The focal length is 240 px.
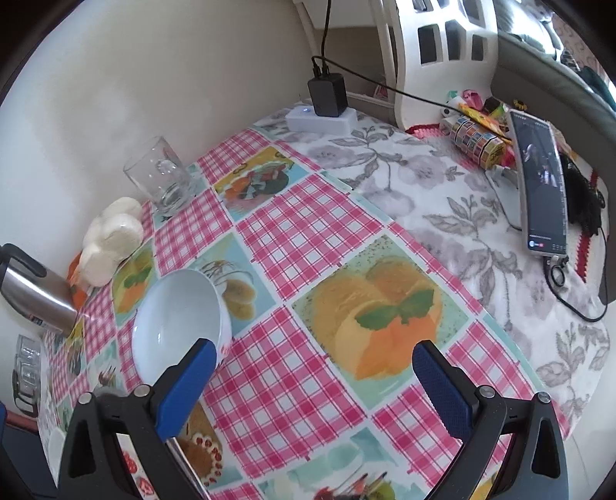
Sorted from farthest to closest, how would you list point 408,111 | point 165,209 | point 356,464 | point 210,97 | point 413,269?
point 210,97
point 165,209
point 408,111
point 413,269
point 356,464

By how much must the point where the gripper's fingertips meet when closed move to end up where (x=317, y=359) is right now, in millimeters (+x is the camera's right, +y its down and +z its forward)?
(3, 38, 60)

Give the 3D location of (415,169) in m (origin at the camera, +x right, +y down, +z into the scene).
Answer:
(0.131, -0.129, 0.261)

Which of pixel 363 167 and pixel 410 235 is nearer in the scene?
pixel 410 235

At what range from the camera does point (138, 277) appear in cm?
29.1

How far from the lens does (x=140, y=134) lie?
32.5 centimetres

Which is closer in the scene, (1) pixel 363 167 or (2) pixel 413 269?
(2) pixel 413 269

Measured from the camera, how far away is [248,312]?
0.225m

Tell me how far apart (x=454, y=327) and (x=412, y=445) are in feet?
0.346

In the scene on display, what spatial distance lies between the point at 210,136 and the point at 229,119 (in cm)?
5.7

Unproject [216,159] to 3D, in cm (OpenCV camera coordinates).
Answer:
(-17.9, -20.8, 38.0)

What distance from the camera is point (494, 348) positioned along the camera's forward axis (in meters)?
0.153

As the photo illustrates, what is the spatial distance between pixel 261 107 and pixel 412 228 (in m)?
0.447

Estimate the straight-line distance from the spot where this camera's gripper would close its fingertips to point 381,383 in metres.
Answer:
0.085

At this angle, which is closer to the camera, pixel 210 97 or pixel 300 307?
pixel 300 307

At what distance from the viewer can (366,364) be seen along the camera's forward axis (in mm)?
178

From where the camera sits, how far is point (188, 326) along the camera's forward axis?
202 mm

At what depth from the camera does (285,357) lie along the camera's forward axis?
19.6 centimetres

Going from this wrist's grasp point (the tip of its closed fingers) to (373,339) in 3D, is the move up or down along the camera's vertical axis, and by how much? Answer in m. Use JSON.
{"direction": "down", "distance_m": 0.020}

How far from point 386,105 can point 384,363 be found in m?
0.424

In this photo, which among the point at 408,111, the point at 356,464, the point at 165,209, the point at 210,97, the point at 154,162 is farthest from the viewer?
the point at 210,97

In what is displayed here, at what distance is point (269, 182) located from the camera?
0.992 ft

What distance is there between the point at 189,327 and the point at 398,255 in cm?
21.1

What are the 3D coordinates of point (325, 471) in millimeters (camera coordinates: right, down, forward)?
(11, 164, 142)

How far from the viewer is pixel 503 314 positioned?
16.3 centimetres

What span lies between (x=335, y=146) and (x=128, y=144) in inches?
16.43

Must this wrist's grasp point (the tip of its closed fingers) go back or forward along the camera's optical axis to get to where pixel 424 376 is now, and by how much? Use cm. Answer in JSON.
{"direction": "back", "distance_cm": 4.0}
